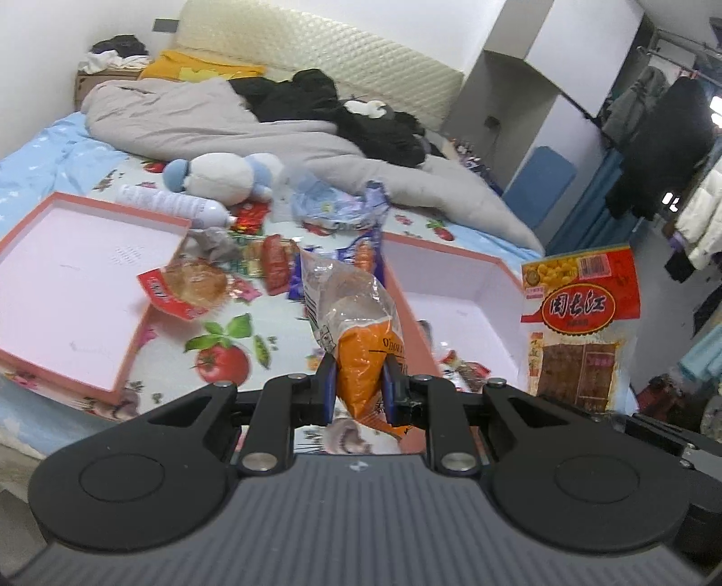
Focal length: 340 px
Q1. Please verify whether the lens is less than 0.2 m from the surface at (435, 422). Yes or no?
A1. Yes

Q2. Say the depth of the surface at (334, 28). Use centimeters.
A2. The camera is 157.8 cm from the surface at (334, 28).

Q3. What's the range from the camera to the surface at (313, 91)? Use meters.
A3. It's 1.100 m away.

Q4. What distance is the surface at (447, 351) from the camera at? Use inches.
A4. It's 22.1 in away.

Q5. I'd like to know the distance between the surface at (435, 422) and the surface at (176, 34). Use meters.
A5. About 2.291 m.

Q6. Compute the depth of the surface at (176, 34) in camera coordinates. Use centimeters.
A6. 136.8 cm, roughly.

